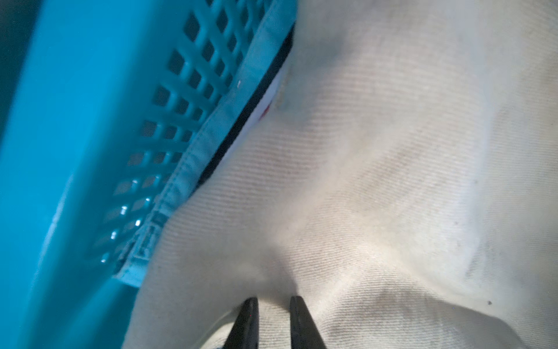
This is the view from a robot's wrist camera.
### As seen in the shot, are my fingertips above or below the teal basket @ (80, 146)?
below

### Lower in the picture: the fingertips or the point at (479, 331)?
the point at (479, 331)

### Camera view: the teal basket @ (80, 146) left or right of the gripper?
left

